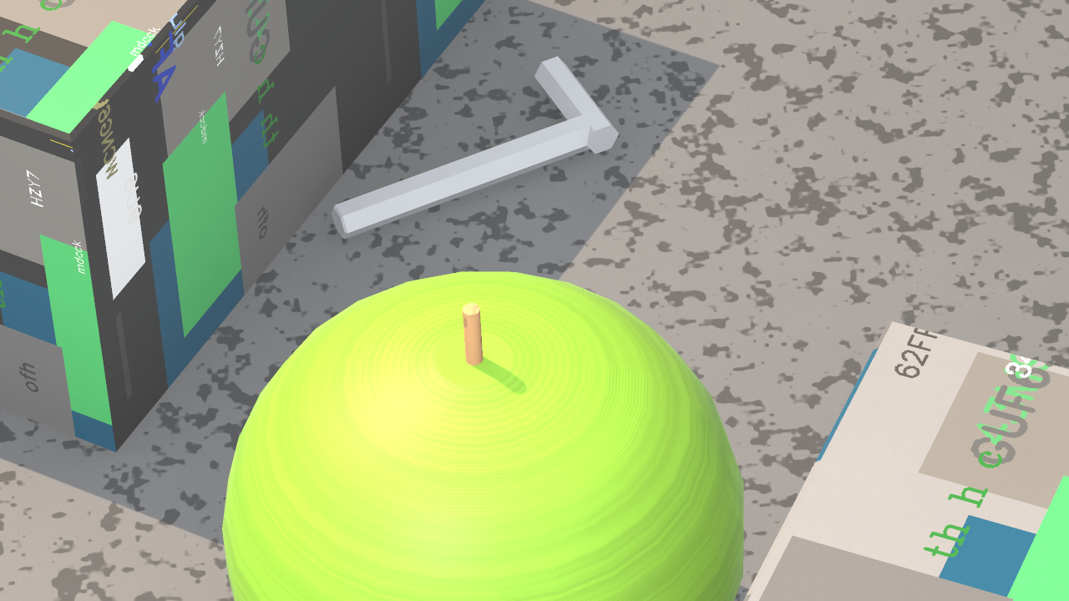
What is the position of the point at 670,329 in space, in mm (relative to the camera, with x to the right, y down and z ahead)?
(23, 5, 770)

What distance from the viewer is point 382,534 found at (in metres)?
0.656

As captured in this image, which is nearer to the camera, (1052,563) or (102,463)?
(1052,563)

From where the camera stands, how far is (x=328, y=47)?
30.58 inches

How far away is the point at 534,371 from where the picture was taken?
665 millimetres

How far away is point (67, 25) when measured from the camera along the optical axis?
2.372 ft

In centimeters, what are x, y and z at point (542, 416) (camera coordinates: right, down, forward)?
(0.1, 1.6, 66.0)

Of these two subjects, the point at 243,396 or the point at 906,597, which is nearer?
the point at 906,597

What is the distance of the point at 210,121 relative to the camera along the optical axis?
0.745 m

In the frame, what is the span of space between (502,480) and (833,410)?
114mm

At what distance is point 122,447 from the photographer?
2.478 ft

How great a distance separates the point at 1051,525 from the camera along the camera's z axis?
604 millimetres

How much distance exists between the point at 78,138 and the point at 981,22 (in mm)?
190

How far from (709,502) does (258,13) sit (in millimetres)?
129

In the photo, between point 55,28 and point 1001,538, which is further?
point 55,28

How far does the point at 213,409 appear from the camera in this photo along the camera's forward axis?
76.1 cm

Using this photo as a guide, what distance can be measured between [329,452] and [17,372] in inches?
4.15
